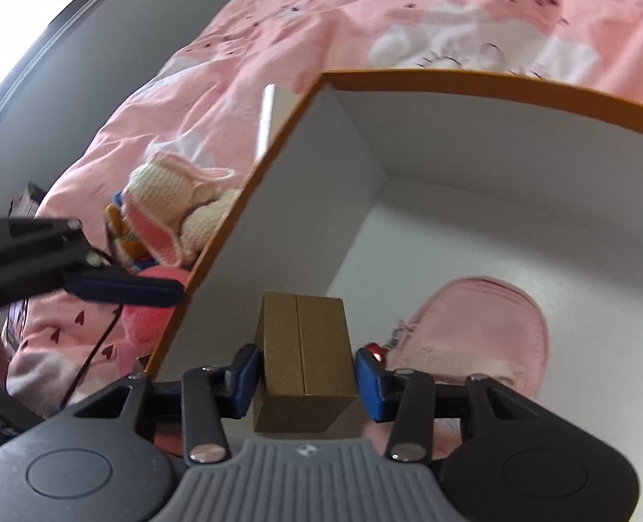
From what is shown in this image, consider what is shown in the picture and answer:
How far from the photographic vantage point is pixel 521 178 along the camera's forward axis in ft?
0.604

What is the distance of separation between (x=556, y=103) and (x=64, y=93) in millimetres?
1582

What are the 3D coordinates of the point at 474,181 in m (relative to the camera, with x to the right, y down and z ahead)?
(0.108, -0.056, 0.220)

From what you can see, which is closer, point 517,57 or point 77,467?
point 77,467

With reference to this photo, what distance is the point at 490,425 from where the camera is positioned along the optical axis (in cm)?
6.2

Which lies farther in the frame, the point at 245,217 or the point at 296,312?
the point at 245,217

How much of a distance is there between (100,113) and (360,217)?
144.1 cm

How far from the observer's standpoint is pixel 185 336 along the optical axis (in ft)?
0.579

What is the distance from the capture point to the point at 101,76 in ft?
3.539

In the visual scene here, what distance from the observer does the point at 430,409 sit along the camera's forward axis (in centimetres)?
7.7

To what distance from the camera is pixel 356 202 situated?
0.855ft

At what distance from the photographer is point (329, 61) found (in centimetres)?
34.3

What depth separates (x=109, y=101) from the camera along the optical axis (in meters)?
1.154

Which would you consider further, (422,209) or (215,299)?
(422,209)

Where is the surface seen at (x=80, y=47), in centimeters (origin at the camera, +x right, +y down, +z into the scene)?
(-99.6, -92.1, 95.2)

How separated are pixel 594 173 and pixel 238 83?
35.2 centimetres

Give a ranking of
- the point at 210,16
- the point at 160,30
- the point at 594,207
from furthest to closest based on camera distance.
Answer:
the point at 210,16
the point at 160,30
the point at 594,207

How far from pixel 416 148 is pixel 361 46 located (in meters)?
0.201

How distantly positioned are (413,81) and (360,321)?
16.2 centimetres

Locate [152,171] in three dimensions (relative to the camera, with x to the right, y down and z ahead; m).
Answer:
(-0.135, -0.073, 0.245)

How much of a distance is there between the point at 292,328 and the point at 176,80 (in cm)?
49.4

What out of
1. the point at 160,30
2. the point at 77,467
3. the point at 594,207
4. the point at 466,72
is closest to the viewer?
the point at 77,467

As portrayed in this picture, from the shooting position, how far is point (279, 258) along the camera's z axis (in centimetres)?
21.6
